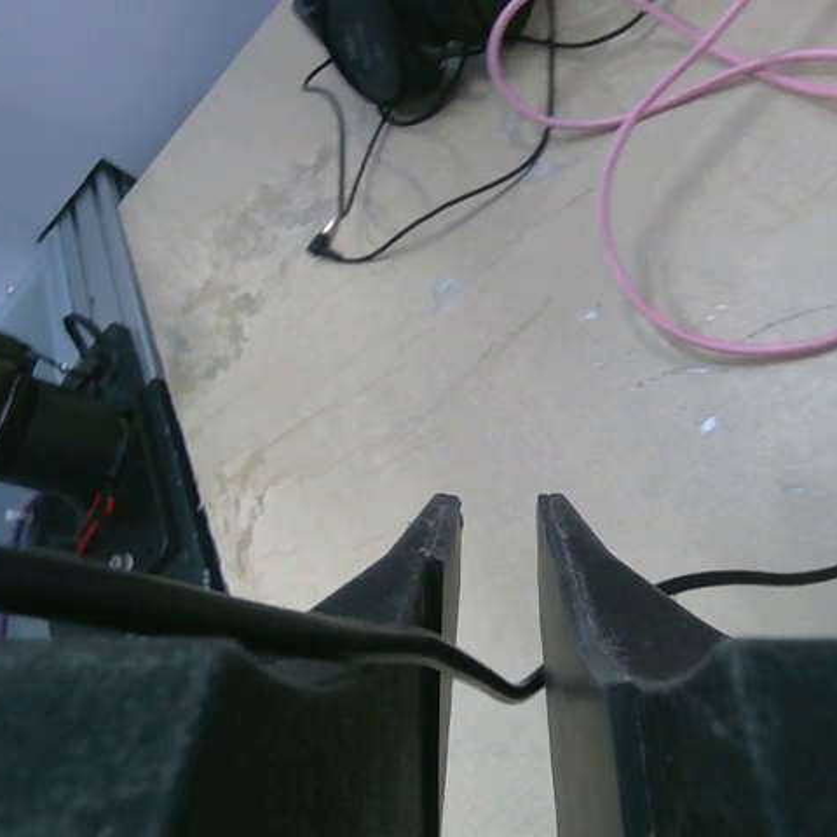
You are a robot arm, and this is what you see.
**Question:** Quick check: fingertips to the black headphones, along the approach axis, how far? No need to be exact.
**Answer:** 12 inches

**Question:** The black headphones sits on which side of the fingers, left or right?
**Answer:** left

